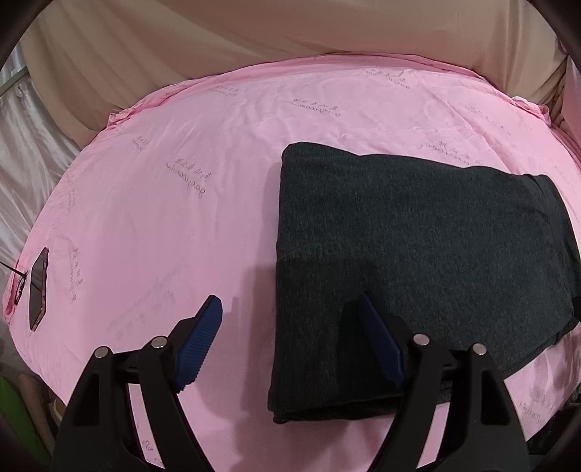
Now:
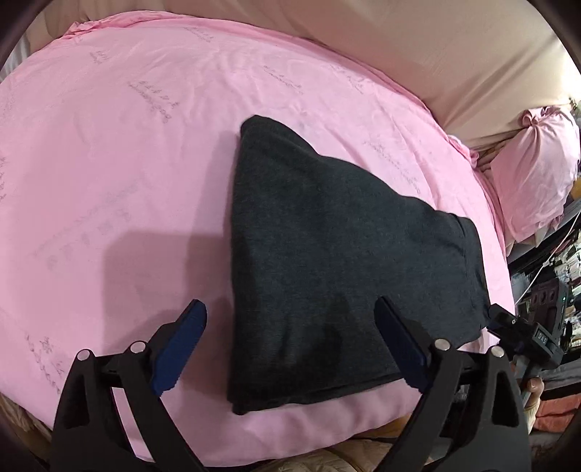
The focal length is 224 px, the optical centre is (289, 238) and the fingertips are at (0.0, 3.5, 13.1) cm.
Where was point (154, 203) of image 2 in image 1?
[195, 283]
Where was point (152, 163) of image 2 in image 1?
[192, 246]
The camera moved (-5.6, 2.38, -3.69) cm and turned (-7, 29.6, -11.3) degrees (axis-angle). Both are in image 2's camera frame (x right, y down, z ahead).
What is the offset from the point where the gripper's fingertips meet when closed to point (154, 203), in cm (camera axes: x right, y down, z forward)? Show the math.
Match in image 1: (195, 283)
Lens distortion: noticeable, but triangulation still works here
Corrected for the turn = (195, 283) rotated by (7, -29.6, 11.3) degrees = (-7, 226)
Shift in x = -7 - 154 = -161 px
Pixels from centre = -7 - 289 = -296 px
Depth = (focal length * move right - pixels from centre * move ahead) / shift = (224 * (-5.6) - (-296) * (-3.69)) / (-161) = (-1254.4 - 1092.24) / (-161) = -2346.64 / (-161) = 14.6 cm
Right of the camera ≈ -10.3 cm
Down from the camera ≈ -2.6 cm
From the fingertips = (right, down, depth) - fingertips = (-10.3, -2.6, 14.6) - (0.0, 3.5, 13.1) = (-10.3, -6.1, 1.5) cm
Between the fingers? no
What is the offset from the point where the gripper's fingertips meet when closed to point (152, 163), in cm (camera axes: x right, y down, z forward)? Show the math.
Match in image 1: (192, 246)
Lens distortion: too large to triangulate
Depth ≈ 16.4 cm
Right of the camera ≈ -12.3 cm
Down from the camera ≈ -6.7 cm
From the fingertips = (right, down, depth) - fingertips = (-12.3, -6.7, 16.4) - (0.0, 3.5, 13.1) = (-12.3, -10.2, 3.3) cm
Between the fingers? no
